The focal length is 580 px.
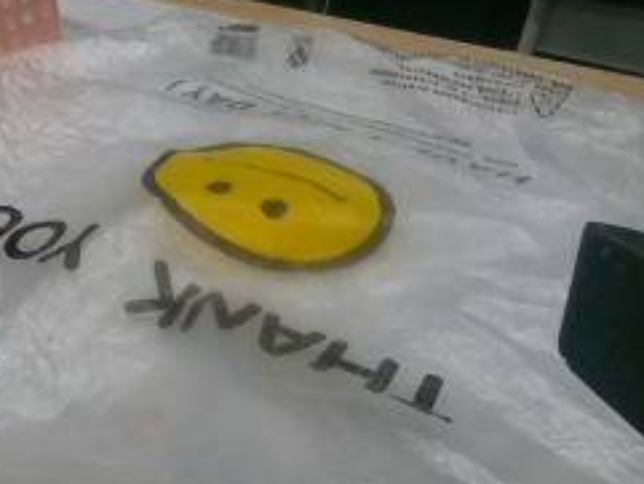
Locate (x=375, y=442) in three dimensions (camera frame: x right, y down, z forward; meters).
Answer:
(0.016, 0.062, 0.188)

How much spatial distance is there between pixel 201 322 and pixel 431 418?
3.40 inches

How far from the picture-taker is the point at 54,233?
0.251 meters

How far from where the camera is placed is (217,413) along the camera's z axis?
190mm

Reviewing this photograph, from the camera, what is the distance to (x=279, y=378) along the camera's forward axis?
0.202m

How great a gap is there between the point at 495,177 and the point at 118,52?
25.2cm

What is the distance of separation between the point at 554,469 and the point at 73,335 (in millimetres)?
165

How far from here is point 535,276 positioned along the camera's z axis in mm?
249

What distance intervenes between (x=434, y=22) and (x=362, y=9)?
297 mm

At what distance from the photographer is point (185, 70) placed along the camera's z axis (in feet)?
1.227

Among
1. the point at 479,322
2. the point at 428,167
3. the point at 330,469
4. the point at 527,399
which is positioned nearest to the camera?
the point at 330,469

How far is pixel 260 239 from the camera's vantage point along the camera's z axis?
0.245 metres

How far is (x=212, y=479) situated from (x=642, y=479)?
12.5 centimetres

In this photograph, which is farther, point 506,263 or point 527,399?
point 506,263

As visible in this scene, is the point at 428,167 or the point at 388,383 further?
the point at 428,167

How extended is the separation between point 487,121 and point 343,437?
0.210m

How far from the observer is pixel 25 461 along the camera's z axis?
0.169 meters

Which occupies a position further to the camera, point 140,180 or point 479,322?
point 140,180

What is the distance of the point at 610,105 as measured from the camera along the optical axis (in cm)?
31.6

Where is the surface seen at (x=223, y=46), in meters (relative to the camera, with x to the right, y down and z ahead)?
(-0.068, -0.134, 0.388)

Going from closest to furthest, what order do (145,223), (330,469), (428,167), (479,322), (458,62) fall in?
(330,469) → (479,322) → (145,223) → (428,167) → (458,62)

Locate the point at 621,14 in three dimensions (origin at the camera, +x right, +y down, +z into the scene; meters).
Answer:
(0.705, -0.545, 1.493)

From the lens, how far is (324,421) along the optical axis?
191mm
